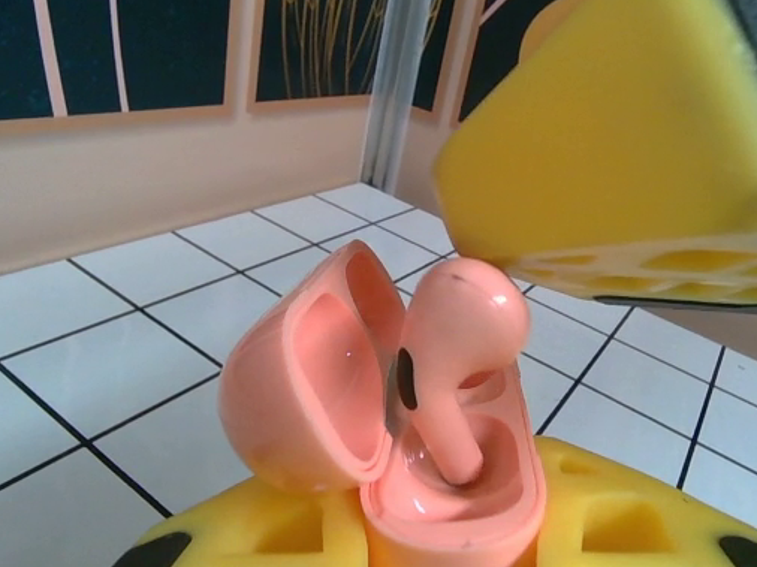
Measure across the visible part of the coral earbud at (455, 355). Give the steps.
True size ≈ 2.2 cm
Edges: (425, 444), (488, 264)
Apparent size = √((488 − 425)² + (444 − 264)²) = 191 px
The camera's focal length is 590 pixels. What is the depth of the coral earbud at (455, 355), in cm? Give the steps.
Distance from the camera = focal length × true size ÷ apparent size = 590 × 2.2 ÷ 191 = 6.8 cm
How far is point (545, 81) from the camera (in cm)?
6.6
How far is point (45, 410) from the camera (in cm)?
35.2
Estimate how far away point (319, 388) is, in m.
0.065
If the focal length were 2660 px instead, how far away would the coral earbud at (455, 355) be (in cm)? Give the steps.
Distance from the camera = focal length × true size ÷ apparent size = 2660 × 2.2 ÷ 191 = 30.6 cm
